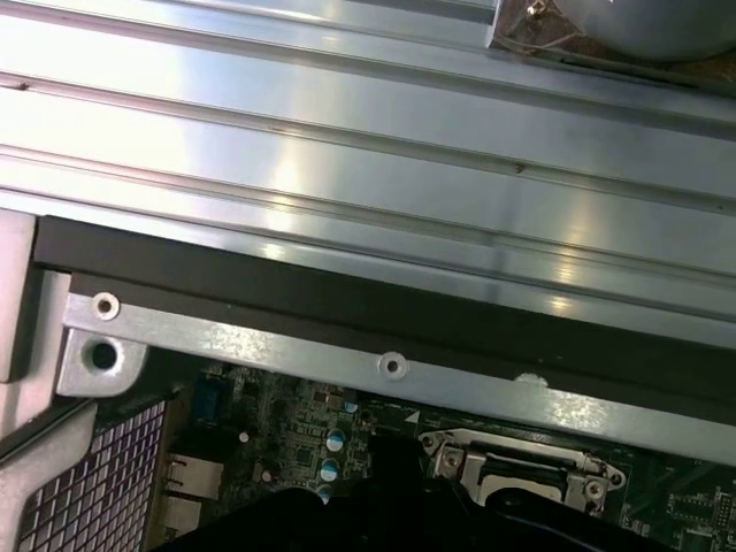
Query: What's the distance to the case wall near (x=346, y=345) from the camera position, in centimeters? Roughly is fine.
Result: Approximately 8 cm
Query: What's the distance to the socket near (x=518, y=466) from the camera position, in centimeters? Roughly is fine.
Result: Approximately 22 cm
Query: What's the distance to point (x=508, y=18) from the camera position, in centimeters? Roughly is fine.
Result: Approximately 24 cm
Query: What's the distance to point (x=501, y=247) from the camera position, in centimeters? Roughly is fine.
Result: Approximately 25 cm
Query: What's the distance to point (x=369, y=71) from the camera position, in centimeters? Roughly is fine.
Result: Approximately 25 cm
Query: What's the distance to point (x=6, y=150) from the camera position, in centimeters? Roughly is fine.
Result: Approximately 25 cm
